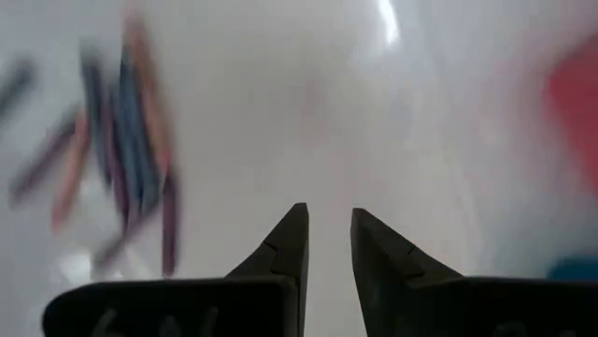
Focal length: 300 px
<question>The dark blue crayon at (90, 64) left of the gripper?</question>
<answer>Yep.</answer>
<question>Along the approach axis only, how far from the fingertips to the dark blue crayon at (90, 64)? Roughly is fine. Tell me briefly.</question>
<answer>Still 10 cm.</answer>
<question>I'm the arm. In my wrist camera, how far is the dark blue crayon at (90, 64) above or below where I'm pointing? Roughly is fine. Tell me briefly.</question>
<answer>That's 5 cm up, gripper frame.</answer>
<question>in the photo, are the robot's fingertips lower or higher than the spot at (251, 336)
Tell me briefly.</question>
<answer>The robot's fingertips are higher in the photo.</answer>
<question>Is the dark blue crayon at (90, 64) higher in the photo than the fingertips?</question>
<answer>Yep.</answer>
